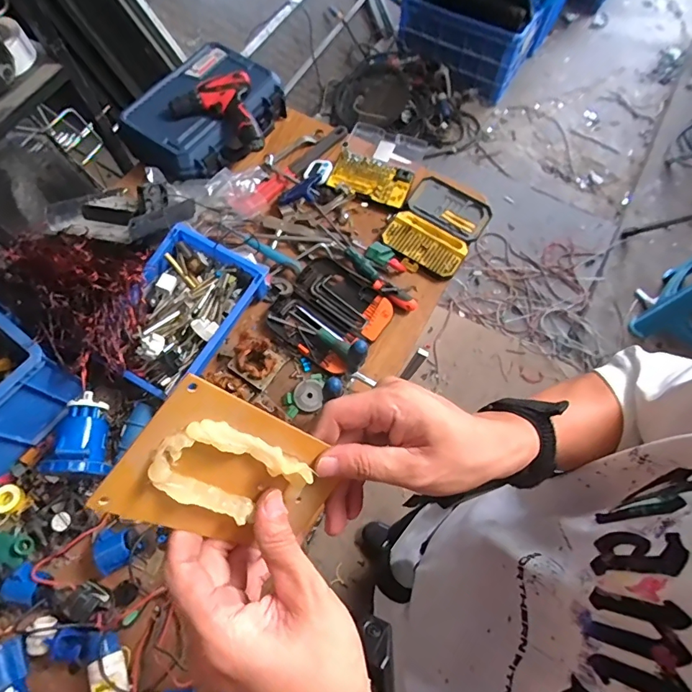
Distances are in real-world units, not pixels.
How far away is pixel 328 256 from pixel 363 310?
162 mm

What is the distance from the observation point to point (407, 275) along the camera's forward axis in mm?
1004

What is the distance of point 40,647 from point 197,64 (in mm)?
1253

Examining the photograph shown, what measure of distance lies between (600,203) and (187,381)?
263.2 centimetres

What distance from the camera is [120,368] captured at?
2.527 feet

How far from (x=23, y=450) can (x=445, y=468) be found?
0.848 m

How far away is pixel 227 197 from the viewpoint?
3.323ft

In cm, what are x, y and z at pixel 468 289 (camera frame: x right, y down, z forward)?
(52.6, -24.4, 189.8)

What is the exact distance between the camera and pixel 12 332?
28.45 inches

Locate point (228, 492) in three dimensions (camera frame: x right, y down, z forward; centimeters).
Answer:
(-6.2, 7.7, 23.4)

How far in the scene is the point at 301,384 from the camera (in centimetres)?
87.4

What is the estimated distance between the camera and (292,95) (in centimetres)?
204.6

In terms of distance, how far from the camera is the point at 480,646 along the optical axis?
0.338 metres

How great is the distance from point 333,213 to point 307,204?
2.54 inches

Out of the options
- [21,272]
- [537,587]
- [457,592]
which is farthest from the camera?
[21,272]

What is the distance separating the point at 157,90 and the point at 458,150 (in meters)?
1.640

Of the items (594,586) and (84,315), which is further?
(84,315)

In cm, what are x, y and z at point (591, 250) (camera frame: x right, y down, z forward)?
(116.2, -45.1, 209.5)

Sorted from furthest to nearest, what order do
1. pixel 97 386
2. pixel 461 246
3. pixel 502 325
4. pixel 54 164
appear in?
pixel 502 325 → pixel 54 164 → pixel 461 246 → pixel 97 386

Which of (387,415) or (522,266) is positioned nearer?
(387,415)

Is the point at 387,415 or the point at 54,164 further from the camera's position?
the point at 54,164

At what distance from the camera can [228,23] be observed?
1.839m

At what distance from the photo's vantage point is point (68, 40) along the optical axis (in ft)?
5.706
